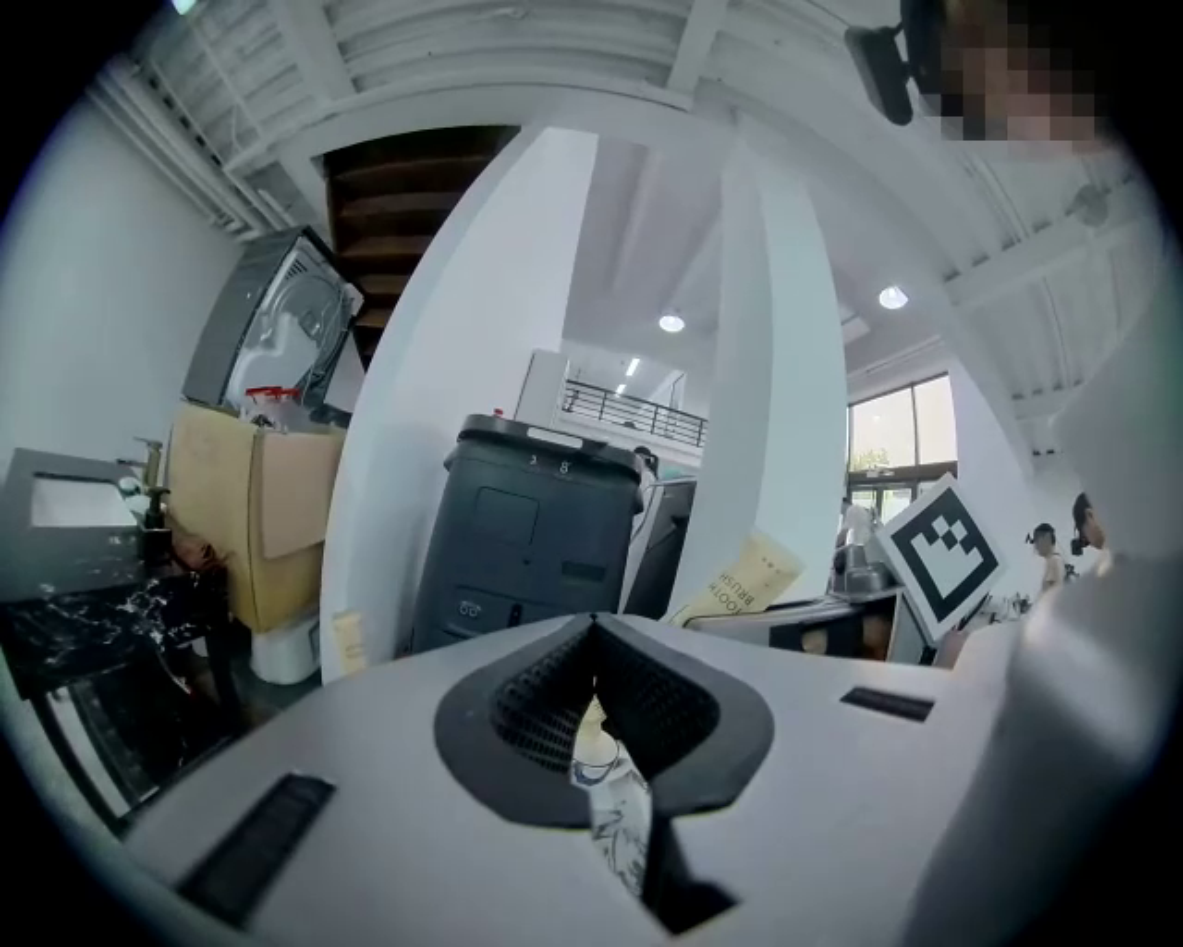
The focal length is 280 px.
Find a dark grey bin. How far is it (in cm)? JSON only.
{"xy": [531, 533], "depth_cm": 66.8}
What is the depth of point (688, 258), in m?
3.869
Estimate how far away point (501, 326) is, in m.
1.189
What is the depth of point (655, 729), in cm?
6.5
